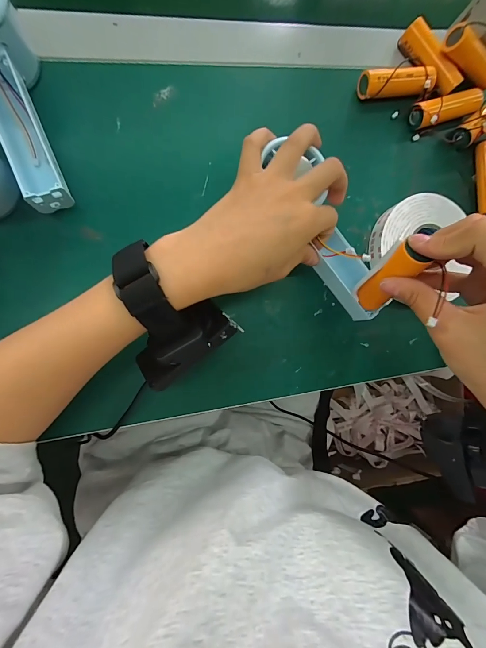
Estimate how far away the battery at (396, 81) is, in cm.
29.6
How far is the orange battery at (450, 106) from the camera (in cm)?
31.1
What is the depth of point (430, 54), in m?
0.295
